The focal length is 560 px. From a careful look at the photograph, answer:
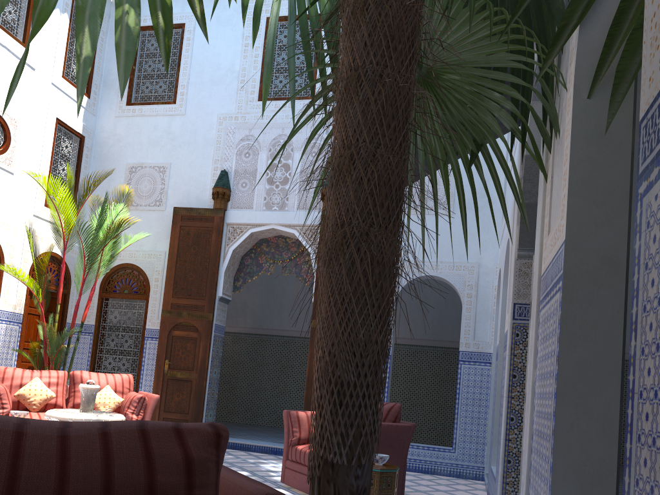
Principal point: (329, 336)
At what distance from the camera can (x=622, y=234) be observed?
1.44 metres

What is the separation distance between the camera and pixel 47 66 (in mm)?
5826

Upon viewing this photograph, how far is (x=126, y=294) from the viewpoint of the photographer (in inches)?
249

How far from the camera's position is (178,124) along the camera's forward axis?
20.9ft

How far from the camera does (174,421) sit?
5.91m

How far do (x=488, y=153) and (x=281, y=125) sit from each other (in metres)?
4.40

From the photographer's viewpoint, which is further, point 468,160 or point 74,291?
point 74,291

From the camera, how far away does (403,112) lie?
1034 millimetres

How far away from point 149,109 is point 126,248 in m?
1.62

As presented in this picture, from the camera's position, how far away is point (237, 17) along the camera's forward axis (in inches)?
250

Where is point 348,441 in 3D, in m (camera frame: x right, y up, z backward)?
(0.03, -0.18, -0.96)

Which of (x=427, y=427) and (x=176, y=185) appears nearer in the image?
(x=176, y=185)

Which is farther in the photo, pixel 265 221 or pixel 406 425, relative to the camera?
pixel 265 221

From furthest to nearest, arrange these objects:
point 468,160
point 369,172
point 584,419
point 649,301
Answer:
point 468,160 → point 584,419 → point 369,172 → point 649,301

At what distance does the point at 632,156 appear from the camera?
1972 millimetres

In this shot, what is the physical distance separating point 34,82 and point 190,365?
3244 mm

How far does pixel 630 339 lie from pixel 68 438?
862mm

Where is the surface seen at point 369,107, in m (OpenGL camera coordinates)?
(0.07, 0.41, -1.00)

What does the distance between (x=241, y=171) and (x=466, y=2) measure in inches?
173

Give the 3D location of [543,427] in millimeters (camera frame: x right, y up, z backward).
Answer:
(618, -261, -1633)

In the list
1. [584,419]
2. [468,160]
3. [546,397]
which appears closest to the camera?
[584,419]

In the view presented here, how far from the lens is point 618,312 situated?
143 centimetres

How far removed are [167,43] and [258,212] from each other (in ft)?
14.3
